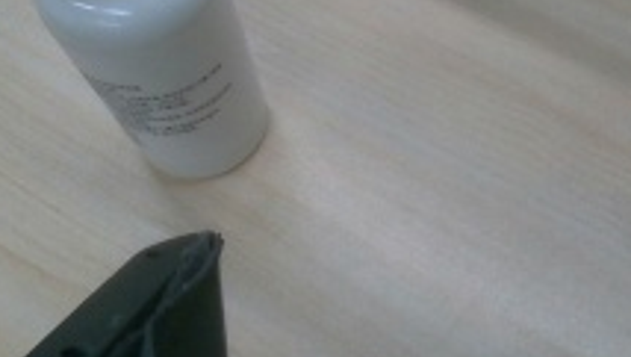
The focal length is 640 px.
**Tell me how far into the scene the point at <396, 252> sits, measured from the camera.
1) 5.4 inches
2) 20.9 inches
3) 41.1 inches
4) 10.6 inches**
1) 5.4 inches

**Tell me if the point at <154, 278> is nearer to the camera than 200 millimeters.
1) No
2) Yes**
2) Yes

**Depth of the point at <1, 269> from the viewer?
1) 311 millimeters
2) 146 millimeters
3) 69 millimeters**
2) 146 millimeters

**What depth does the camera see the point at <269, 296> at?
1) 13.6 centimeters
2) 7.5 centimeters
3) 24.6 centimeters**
1) 13.6 centimeters

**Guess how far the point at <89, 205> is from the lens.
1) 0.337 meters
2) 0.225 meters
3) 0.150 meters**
3) 0.150 meters

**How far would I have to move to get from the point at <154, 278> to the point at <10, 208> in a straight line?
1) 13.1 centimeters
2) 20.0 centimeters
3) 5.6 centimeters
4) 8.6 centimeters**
4) 8.6 centimeters

